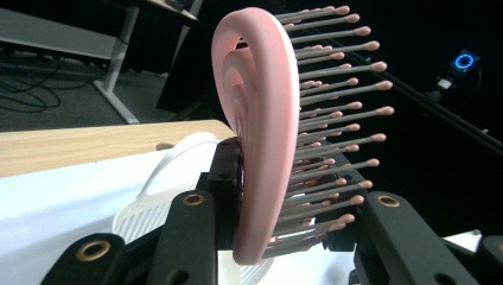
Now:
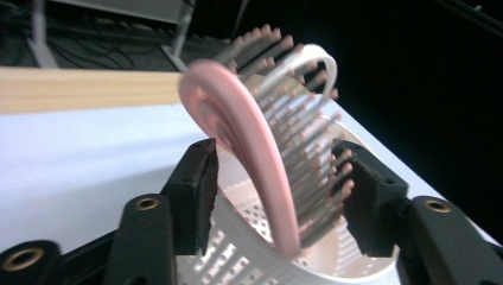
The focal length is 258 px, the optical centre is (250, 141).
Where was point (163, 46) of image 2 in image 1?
[95, 82]
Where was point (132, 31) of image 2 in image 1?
[59, 65]
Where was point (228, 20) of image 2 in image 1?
[165, 56]
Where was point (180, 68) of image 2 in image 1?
[115, 105]
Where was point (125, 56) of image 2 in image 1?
[50, 92]
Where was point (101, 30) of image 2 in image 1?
[20, 63]
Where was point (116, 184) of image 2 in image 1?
[36, 249]
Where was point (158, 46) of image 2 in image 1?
[90, 82]
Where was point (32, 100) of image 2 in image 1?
out of view
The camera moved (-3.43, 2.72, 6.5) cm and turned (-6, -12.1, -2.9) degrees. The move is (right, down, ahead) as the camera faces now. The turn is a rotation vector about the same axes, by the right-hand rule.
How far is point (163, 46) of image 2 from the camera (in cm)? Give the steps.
In image 1: (95, 82)
Lens distortion: small
Without the rotation = (95, 82) rotated by (6, 12.1, 2.9) degrees = (162, 54)
Disparity in y = 54 - 46 = 8 px, too small to triangulate
Depth ~ 182.5 cm
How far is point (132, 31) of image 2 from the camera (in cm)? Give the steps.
In image 1: (59, 65)
Lens distortion: small
Without the rotation = (59, 65) rotated by (6, 12.1, 2.9) degrees = (132, 38)
Disparity in y = 38 - 31 = 7 px, too small to triangulate
Depth ~ 183.4 cm
